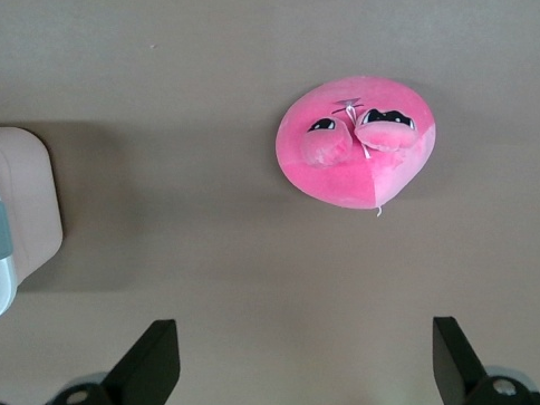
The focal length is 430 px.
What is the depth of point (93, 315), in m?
0.659
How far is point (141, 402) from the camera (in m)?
0.123
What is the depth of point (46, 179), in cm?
58.0
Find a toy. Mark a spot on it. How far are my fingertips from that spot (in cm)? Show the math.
Where the fingertips would meet: pixel (306, 326), depth ≈ 16.4 cm
Toy: pixel (356, 138), depth ≈ 42.5 cm
Ahead = object depth − fingertip depth = 42.5 − 16.4 = 26.1 cm
Right of the fingertips ≈ 3.2 cm
Down from the fingertips ≈ -8.9 cm
Distance = √(ahead² + right² + down²) = √(26.1² + 3.2² + (-8.9)²) = 27.8 cm
